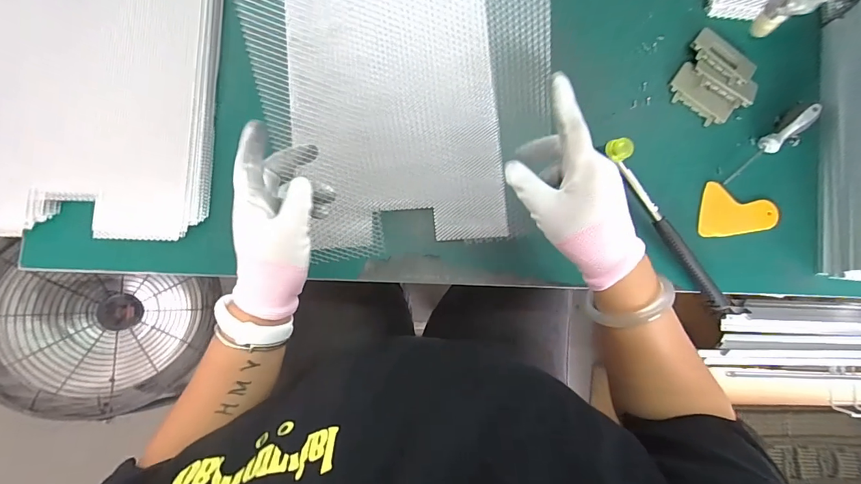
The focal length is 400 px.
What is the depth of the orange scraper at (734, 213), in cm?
51.3
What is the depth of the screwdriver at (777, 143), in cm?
51.1
